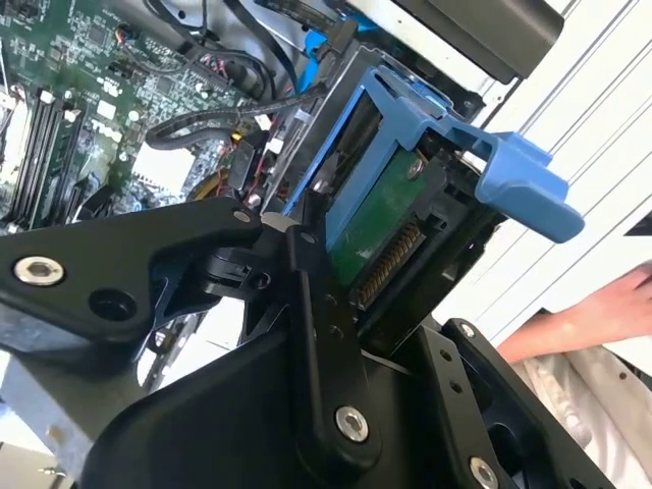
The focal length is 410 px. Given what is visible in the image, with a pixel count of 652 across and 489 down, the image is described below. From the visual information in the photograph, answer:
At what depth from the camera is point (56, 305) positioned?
0.201 feet

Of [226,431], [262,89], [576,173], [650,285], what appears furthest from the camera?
[650,285]

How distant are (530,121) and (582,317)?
14.28 inches

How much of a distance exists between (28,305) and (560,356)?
800 millimetres

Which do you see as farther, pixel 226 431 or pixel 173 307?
pixel 173 307

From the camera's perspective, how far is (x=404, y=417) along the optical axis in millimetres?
84

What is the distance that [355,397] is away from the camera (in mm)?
70

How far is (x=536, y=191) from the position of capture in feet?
0.259

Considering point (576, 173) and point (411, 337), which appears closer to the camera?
point (411, 337)

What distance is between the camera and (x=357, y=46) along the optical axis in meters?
0.203

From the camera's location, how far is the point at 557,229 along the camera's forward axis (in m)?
0.083

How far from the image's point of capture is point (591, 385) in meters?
0.663

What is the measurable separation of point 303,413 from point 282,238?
0.190 feet

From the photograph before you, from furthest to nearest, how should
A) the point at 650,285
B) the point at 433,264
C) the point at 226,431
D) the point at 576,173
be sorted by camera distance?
the point at 650,285
the point at 576,173
the point at 433,264
the point at 226,431

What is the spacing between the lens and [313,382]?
0.069m

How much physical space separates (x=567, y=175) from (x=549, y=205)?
1.173 feet

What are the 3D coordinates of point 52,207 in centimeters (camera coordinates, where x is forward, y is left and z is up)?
(37.9, 25.8, 3.4)

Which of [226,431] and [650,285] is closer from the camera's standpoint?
[226,431]

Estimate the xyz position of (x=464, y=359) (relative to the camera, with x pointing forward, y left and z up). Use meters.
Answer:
(0.112, -0.039, -0.032)

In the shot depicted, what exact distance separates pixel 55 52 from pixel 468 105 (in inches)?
12.88

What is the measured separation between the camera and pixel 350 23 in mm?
169

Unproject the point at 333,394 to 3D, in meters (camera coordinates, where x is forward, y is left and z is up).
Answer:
(0.068, -0.002, -0.026)

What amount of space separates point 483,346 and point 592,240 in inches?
15.26
